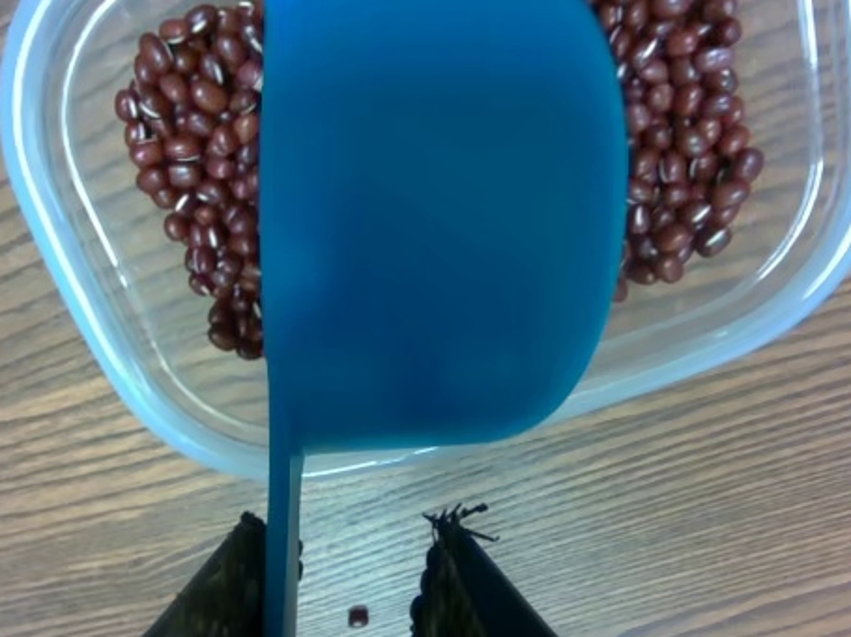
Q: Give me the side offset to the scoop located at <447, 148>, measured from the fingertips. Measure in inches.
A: Measured sideways from the fingers, the position of the scoop located at <447, 148> is 0.6 inches to the right.
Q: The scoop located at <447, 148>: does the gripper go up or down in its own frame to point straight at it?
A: To aim directly at the scoop located at <447, 148>, the end effector must shift, in its own frame, up.
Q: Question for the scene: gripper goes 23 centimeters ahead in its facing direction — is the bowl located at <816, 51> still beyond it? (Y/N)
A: N
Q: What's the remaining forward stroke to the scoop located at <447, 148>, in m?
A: For the fingertips to be even with the scoop located at <447, 148>, the arm must advance 0.048 meters.
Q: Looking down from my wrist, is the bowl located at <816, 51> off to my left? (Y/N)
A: N
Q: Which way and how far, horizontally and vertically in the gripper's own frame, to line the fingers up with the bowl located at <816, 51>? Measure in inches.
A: The alignment correction needed for the bowl located at <816, 51> in the gripper's frame is 5.0 inches to the right and 2.8 inches up.
